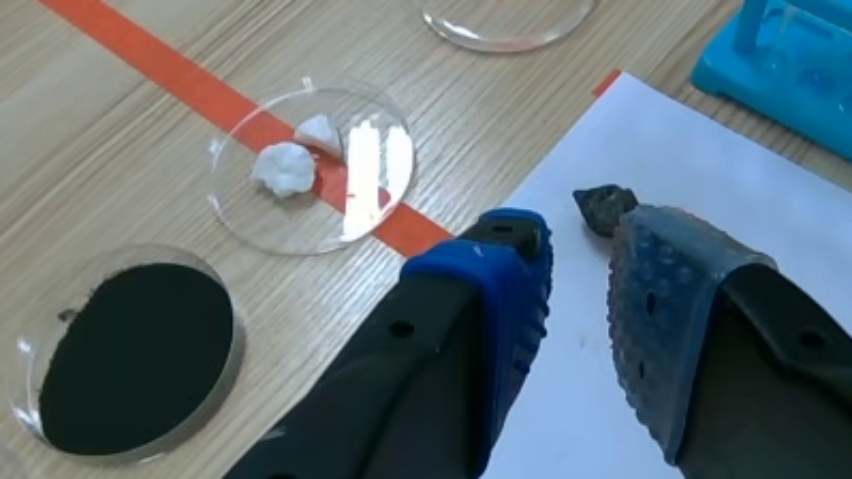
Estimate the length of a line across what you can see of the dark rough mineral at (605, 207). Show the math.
Actual span ≈ 2.0 cm
Edges: (585, 217), (632, 196)
Apparent span = √((632 - 585)² + (217 - 196)²) = 51 px
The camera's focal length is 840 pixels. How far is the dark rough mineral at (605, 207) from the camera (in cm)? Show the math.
Distance from the camera = focal length × actual span / apparent span = 840 × 2.0 / 51 = 32.9 cm
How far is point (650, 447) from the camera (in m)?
0.288
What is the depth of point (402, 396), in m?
0.090
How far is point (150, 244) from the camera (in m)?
0.342
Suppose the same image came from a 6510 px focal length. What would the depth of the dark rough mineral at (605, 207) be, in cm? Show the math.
Distance from the camera = focal length × actual span / apparent span = 6510 × 2.0 / 51 = 255.3 cm
